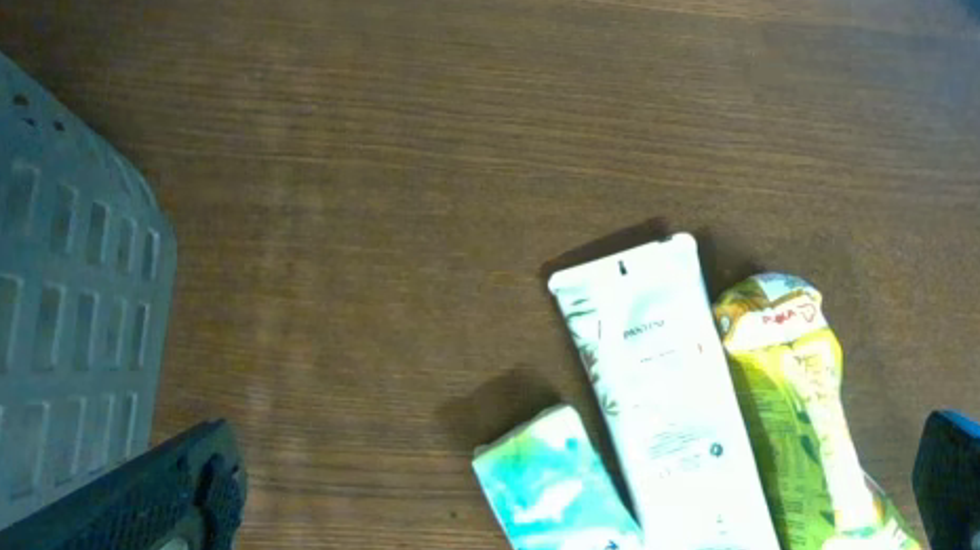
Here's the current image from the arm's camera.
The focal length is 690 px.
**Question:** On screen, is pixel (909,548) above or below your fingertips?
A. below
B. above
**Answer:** A. below

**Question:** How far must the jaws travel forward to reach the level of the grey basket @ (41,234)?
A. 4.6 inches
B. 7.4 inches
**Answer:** A. 4.6 inches

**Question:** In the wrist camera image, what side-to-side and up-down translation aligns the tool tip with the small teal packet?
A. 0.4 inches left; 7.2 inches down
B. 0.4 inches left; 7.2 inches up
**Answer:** A. 0.4 inches left; 7.2 inches down

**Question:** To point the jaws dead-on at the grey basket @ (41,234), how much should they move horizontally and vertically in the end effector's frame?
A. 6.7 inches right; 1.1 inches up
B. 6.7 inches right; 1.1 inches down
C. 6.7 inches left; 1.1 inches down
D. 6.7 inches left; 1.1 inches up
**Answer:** C. 6.7 inches left; 1.1 inches down

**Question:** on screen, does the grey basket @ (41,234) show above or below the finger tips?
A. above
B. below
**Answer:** A. above

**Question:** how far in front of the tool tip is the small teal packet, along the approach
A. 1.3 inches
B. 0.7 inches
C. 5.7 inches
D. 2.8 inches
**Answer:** C. 5.7 inches

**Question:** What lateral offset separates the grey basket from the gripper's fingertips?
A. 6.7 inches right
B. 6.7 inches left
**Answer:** B. 6.7 inches left

